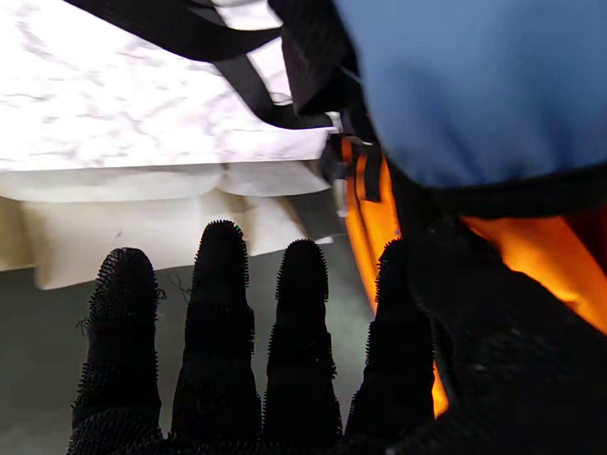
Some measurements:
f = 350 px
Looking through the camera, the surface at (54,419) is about 0.476 metres away.
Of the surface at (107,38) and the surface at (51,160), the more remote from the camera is the surface at (51,160).
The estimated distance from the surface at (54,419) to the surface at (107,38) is 0.542 metres.
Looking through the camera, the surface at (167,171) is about 0.687 metres away.
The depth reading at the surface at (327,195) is 1.073 metres.
